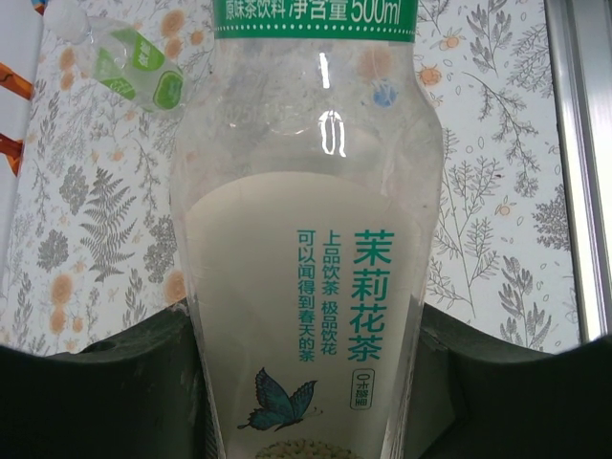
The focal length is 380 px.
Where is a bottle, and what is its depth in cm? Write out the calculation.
Location: (113, 53)
Edges: (99, 81), (132, 28)
Span in the image = sqrt((132 - 99)^2 + (81 - 28)^2) = 62 px
Physical span: about 6.4 cm
Depth = focal length * physical span / span in the image = 380 * 6.4 / 62 = 39.2 cm
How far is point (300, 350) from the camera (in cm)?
7.8
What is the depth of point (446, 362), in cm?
7.0
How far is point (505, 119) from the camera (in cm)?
32.6
